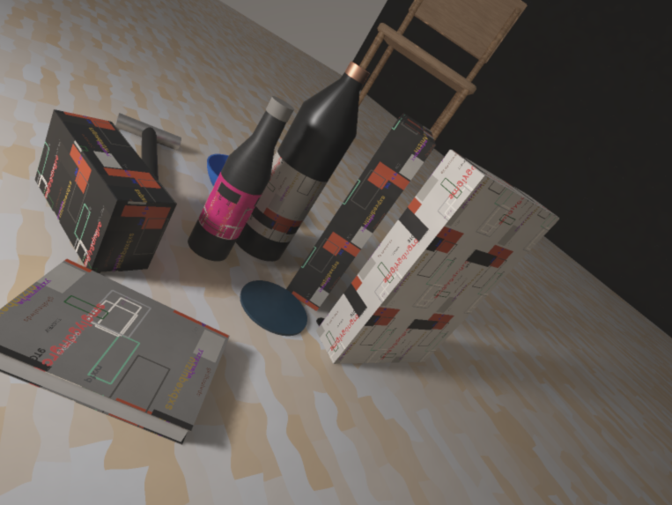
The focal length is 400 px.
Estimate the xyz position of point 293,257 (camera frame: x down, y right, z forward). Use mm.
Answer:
(9, -73, 692)

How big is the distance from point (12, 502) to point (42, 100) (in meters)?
0.629

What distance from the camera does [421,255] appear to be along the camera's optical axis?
450 mm

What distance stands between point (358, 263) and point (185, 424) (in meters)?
0.537

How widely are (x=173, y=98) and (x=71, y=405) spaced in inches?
34.51

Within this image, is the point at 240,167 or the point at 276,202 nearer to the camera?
the point at 240,167

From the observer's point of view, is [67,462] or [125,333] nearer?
[67,462]

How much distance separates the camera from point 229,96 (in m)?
1.311

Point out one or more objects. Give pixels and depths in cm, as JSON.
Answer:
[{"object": "bottle", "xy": [304, 165], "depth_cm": 55.6}, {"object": "book", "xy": [106, 349], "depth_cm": 34.3}, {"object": "box", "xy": [434, 266], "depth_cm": 47.8}]

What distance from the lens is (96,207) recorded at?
406mm

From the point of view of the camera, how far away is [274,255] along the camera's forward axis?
0.635m

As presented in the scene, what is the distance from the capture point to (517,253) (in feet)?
1.801

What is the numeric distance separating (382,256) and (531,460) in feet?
1.303

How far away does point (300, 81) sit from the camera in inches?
101.50

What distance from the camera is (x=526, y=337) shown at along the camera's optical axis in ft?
3.355

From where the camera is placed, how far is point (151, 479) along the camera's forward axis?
0.303m

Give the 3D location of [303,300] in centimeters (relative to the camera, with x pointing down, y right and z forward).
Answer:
(7.2, -4.9, 59.8)

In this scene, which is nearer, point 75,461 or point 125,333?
point 75,461
